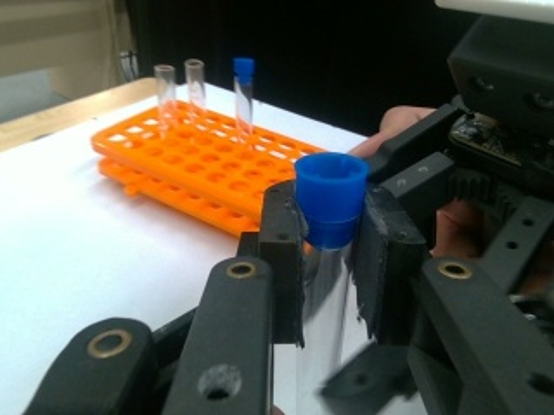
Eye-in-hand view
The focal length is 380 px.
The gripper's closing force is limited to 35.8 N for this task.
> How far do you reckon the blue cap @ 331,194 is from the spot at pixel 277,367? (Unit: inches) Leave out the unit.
7.0
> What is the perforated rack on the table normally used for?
It is normally used to hold test tubes upright.
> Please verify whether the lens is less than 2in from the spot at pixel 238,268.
Nope
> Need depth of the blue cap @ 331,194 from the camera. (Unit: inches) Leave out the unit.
3.7
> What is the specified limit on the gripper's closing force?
35.8 N
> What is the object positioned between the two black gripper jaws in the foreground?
It is a clear tube with a blue cap.
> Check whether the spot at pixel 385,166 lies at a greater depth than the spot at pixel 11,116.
Nope
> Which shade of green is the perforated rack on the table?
The perforated rack is orange rather than green.
